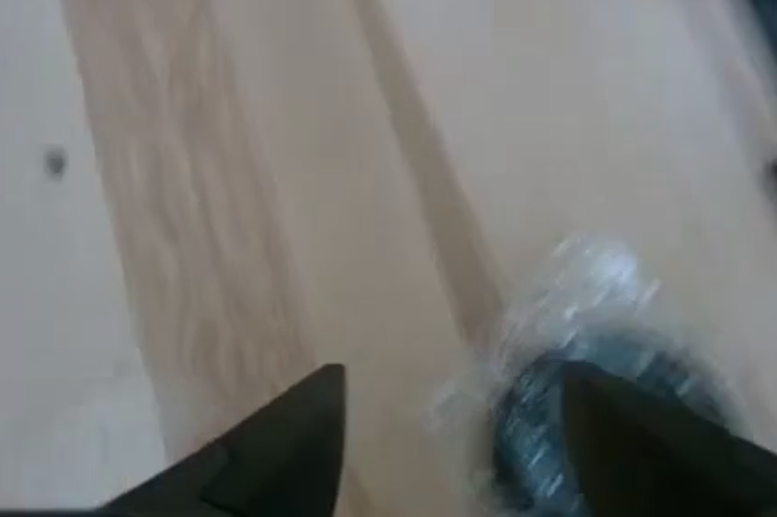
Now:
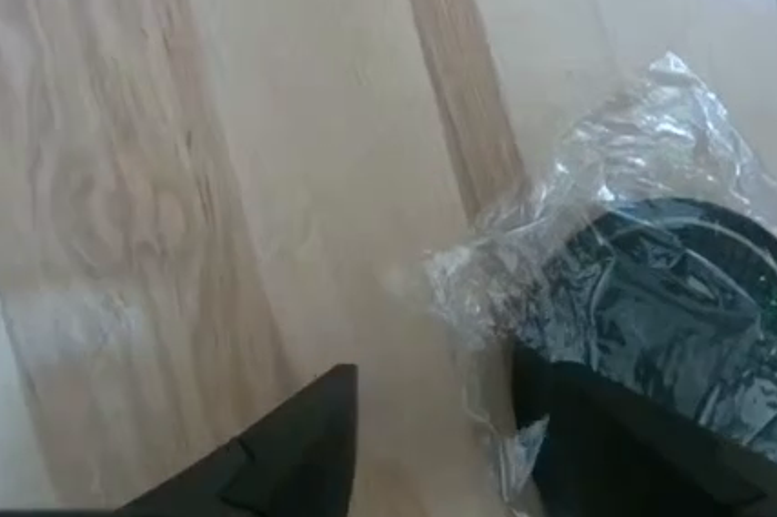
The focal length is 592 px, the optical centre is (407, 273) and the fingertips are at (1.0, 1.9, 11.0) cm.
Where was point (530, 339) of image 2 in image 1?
[508, 439]
